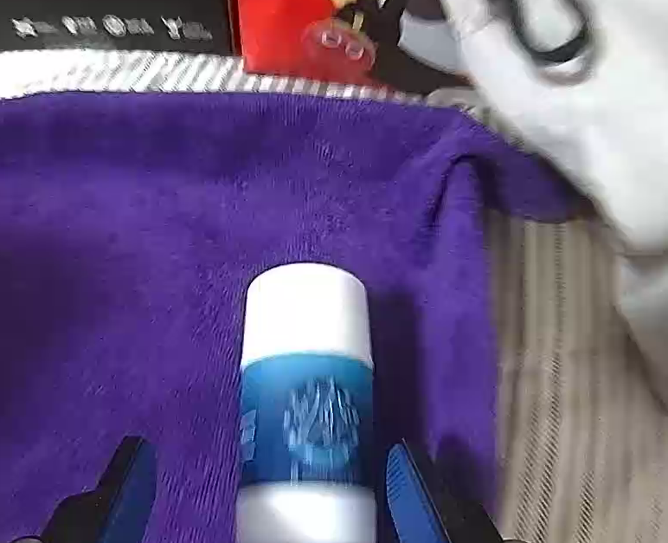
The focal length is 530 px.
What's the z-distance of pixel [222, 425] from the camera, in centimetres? 15 cm.
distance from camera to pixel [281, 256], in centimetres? 19 cm.
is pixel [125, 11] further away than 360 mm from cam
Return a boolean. False
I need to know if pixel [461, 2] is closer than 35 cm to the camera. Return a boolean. True
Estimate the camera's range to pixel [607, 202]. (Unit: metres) 0.12 m.
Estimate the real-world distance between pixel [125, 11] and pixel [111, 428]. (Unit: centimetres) 21 cm.
